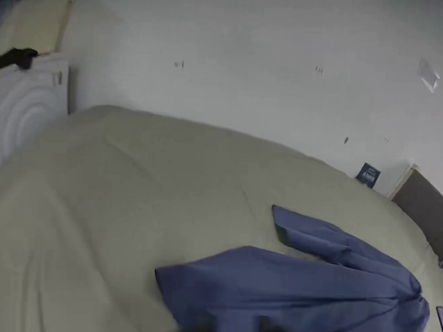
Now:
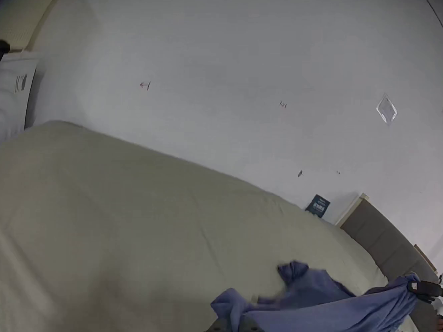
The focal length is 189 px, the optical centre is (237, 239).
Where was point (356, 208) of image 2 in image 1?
[407, 180]
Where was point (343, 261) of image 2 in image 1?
[394, 231]
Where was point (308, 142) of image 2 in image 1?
[352, 108]
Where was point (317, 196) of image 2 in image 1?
[366, 165]
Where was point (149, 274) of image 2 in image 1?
[191, 220]
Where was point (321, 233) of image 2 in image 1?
[371, 202]
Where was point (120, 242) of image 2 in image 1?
[163, 193]
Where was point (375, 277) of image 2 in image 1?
[425, 254]
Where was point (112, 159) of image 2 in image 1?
[156, 130]
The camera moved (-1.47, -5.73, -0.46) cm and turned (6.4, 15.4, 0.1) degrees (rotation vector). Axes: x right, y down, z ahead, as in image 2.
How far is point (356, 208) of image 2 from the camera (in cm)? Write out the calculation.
Same point in image 1: (407, 180)
Lens distortion: too large to triangulate
Estimated depth: about 127.4 cm
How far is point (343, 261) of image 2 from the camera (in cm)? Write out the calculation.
Same point in image 1: (394, 231)
Lens distortion: too large to triangulate
Estimated depth: about 81.8 cm
